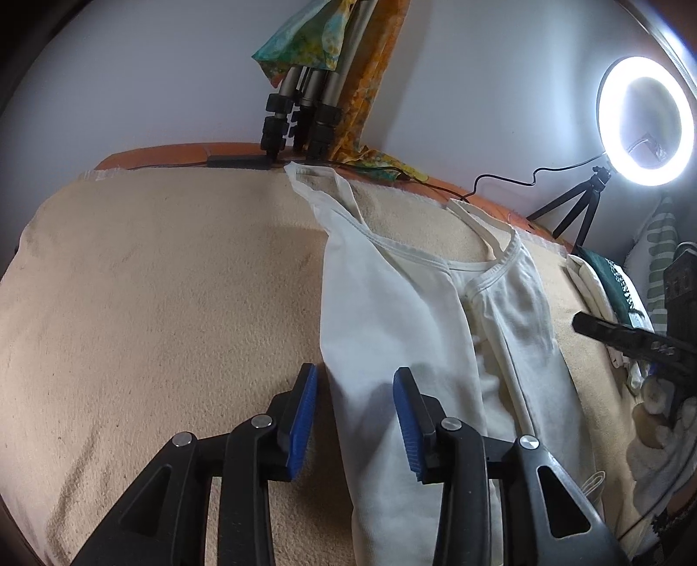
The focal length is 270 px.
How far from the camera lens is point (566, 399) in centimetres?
15.8

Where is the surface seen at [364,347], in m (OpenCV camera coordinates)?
(0.006, 0.023, 0.135)

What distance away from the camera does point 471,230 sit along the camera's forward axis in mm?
279

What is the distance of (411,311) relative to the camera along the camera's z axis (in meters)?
0.15

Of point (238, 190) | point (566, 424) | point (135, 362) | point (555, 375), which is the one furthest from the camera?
point (238, 190)

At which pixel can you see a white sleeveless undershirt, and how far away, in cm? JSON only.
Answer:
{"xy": [392, 314], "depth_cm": 14.7}

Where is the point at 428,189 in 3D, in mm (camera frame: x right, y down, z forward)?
(102, -150, 326)

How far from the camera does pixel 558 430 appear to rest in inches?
5.48

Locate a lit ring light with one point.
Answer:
(644, 126)

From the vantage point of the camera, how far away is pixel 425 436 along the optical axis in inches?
2.84

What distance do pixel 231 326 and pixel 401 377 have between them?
89 mm

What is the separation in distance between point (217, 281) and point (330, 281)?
0.222ft

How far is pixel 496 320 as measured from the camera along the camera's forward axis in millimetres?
163

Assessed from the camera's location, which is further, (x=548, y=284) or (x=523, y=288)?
(x=548, y=284)

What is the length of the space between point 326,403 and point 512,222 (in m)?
0.42

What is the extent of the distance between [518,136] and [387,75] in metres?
0.23

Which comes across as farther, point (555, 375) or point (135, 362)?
point (555, 375)

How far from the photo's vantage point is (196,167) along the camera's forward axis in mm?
210

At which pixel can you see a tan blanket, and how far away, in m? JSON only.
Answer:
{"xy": [152, 304], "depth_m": 0.122}

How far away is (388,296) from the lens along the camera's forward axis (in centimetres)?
15.0
